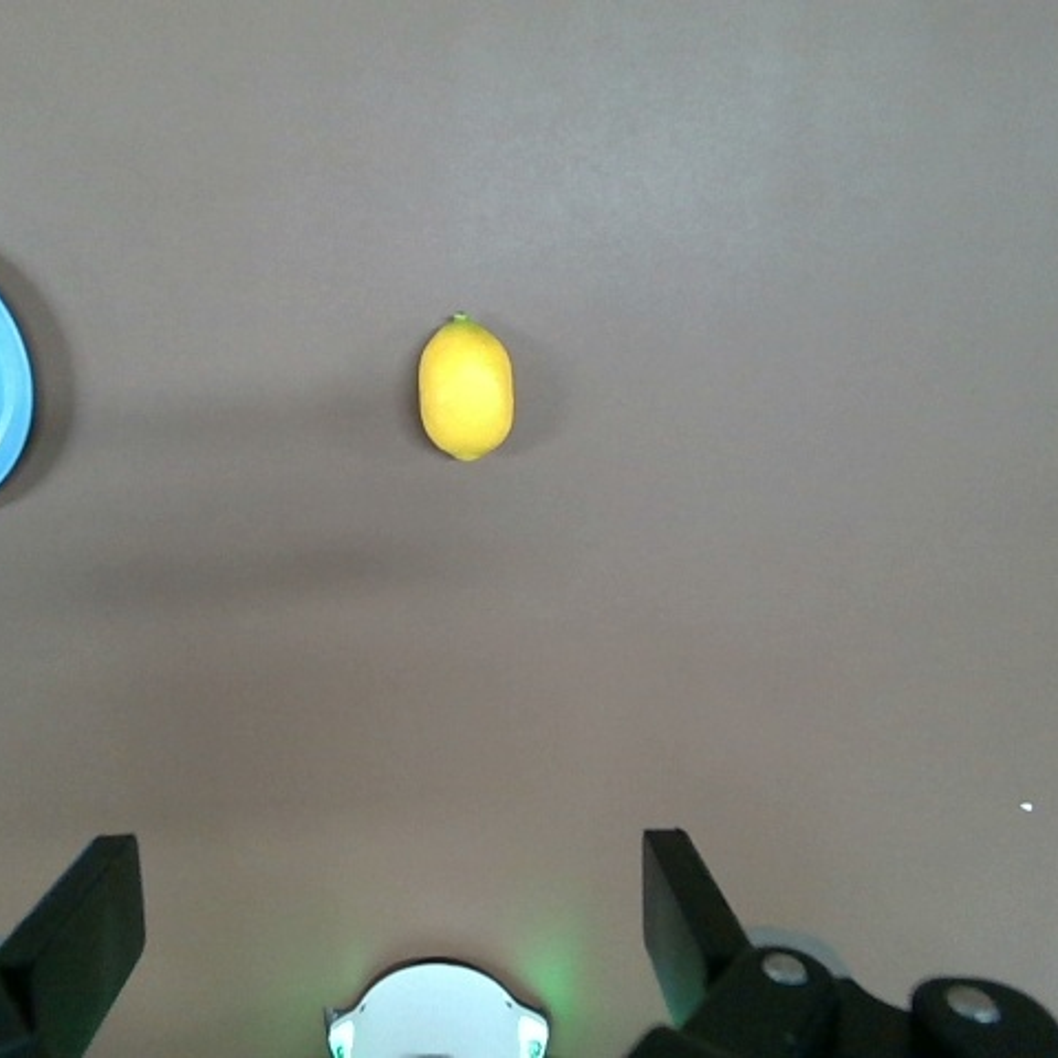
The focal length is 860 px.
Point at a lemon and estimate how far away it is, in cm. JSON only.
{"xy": [468, 375], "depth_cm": 51.4}
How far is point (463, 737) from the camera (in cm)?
65.2
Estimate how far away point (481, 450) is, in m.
0.54
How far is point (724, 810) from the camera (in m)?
0.67
